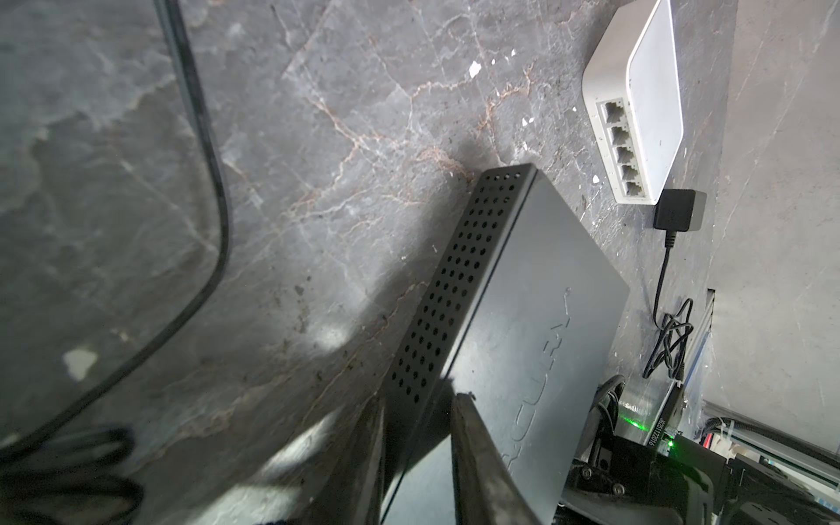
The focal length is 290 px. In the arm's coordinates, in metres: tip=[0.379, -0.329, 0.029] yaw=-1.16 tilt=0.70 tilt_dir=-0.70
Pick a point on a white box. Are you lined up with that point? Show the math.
White box: pixel (631, 82)
Spot straight below the gripper: (416, 418)
Offset right in the image ≈ 0.137 m
Offset up in the image ≈ 0.118 m
Image right, in the arm's axes = (cos(yaw), sin(yaw)) = (cos(-1.16), sin(-1.16)) = (0.399, -0.917)
Image up, in the arm's axes = (-sin(yaw), cos(yaw)) = (0.917, 0.399)
Move = offset right · image right + offset up · image up = 0.137 · (0.399, -0.917) + 0.118 · (0.917, 0.399) = (0.163, -0.079) m
Target = tip + move = (0.379, -0.329) + (0.163, -0.079) = (0.542, -0.408) m
Distance to move = √(0.163² + (-0.079)²) = 0.181 m
Lined up (within 0.02 m)? 0.181 ≥ 0.02, so no
